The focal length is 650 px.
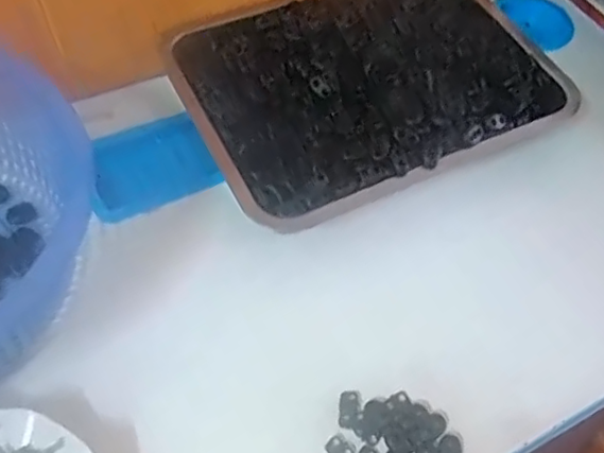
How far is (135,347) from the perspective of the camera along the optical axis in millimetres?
503

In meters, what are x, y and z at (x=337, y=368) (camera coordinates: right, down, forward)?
(0.031, 0.125, 0.572)

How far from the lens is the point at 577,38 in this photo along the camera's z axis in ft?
2.198

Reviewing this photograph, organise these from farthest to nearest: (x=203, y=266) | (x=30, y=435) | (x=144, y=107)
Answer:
(x=144, y=107) → (x=203, y=266) → (x=30, y=435)

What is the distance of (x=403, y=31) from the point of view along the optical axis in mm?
544

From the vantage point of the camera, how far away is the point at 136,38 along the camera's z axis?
58.1 centimetres

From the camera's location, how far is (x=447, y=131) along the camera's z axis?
0.511m

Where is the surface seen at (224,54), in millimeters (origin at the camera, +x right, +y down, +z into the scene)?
(-66, -147, 562)

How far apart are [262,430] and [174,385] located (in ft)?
0.260

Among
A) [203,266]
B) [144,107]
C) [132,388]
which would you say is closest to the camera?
[132,388]

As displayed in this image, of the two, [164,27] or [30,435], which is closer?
[30,435]

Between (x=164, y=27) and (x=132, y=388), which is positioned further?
(x=164, y=27)

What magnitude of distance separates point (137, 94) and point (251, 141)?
0.140 metres

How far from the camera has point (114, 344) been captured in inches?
19.44

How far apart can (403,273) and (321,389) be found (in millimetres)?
131

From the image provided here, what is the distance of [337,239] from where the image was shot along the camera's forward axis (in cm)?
59.1

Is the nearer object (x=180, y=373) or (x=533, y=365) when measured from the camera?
(x=180, y=373)

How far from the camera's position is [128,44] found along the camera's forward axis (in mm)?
581

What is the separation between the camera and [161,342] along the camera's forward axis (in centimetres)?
51.7

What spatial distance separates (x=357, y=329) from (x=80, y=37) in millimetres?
346

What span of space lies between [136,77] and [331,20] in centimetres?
18.2

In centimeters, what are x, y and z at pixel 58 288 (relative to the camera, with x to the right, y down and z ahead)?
(-17.5, 4.4, 48.3)

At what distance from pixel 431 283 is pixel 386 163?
15.5 cm
